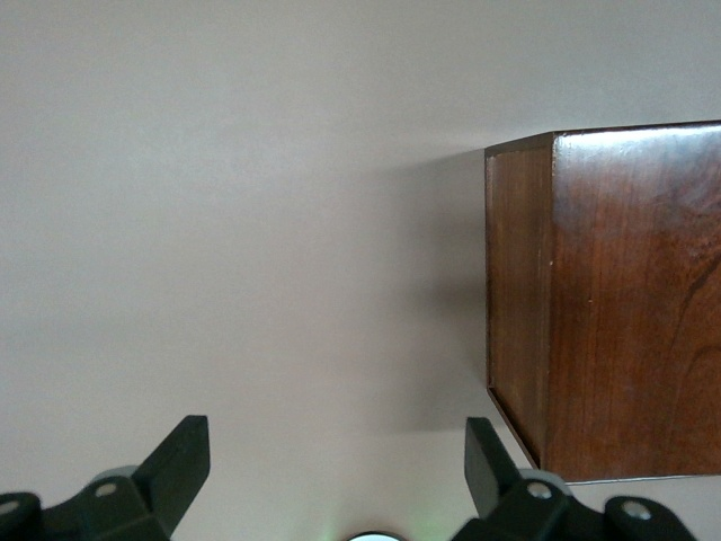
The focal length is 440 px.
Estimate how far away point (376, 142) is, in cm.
57.4
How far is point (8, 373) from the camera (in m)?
0.641
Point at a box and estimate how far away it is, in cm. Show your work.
Position in the image: (621, 293)
Endpoints: (602, 130), (606, 478)
Apparent size = sqrt((606 - 602)^2 + (478 - 130)^2) = 348 px
True size: about 33.8 cm
Distance = focal length * true size / apparent size = 440 * 33.8 / 348 = 42.7 cm
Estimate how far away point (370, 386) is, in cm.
64.8
